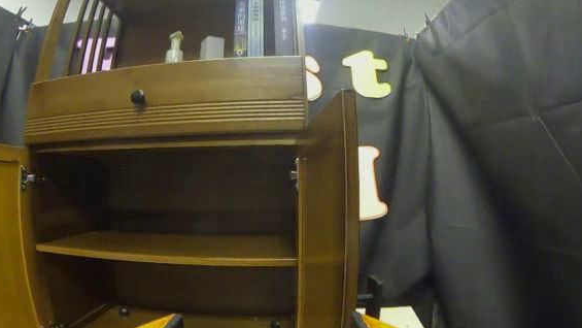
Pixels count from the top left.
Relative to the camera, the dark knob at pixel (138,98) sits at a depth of 0.523 m.
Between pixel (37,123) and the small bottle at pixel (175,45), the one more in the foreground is pixel (37,123).
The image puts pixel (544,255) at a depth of 0.625 m.
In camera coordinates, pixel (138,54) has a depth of 0.910 m.
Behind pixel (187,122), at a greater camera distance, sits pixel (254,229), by 0.329 m.
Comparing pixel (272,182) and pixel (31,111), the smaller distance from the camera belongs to pixel (31,111).
